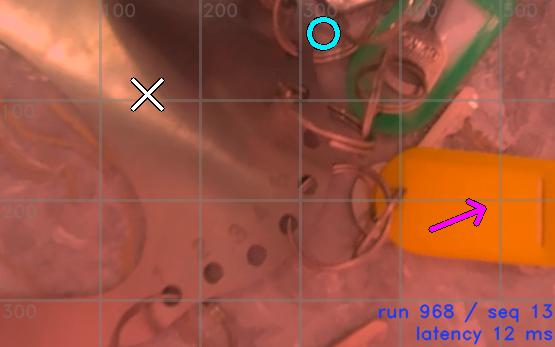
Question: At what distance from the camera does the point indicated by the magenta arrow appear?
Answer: 9.6 centimeters

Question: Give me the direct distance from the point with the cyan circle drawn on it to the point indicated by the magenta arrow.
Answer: 5.2 centimeters

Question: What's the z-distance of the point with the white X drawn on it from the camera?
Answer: 10.7 centimeters

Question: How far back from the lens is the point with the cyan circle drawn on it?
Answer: 10.8 centimeters

